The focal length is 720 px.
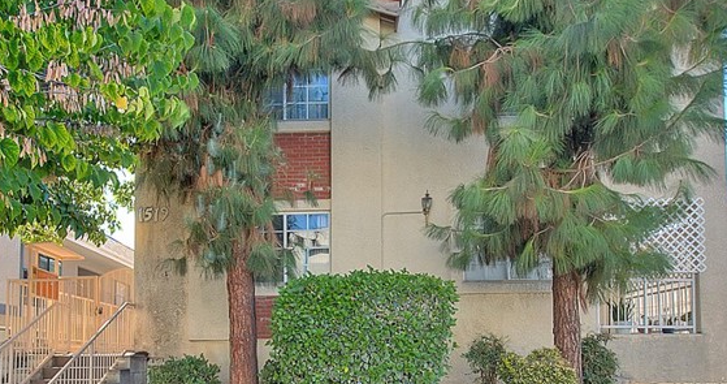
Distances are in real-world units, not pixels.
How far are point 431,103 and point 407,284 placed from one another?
2270 mm

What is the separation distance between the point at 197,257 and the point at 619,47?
5.49 m

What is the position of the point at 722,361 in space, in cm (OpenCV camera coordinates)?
(559, 265, 1146)

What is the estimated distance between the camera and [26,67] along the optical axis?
5.49 meters

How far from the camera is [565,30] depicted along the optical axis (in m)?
7.78

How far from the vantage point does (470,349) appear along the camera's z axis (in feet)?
33.6

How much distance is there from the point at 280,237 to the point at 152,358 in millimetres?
2851

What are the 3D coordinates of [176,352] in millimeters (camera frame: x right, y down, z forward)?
(-2983, 2545, 11311)

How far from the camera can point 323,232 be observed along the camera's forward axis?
11530 millimetres

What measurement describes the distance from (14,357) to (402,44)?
277 inches

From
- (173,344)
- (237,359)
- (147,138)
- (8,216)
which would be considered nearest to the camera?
(147,138)

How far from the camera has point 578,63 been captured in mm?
8074

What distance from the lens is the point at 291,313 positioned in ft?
28.5

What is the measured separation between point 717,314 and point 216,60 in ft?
28.6

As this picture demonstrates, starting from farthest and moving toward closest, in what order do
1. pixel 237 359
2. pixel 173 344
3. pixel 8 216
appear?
pixel 173 344
pixel 237 359
pixel 8 216

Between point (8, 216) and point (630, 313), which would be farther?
point (630, 313)

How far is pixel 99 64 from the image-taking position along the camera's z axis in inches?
225

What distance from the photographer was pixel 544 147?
7.64 meters

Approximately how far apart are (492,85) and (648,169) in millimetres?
2008

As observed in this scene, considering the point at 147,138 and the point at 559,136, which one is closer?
the point at 147,138

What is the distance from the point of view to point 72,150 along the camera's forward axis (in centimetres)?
582

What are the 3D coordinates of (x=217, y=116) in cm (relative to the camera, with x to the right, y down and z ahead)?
(-175, -90, 862)

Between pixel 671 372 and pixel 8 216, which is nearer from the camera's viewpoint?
pixel 8 216
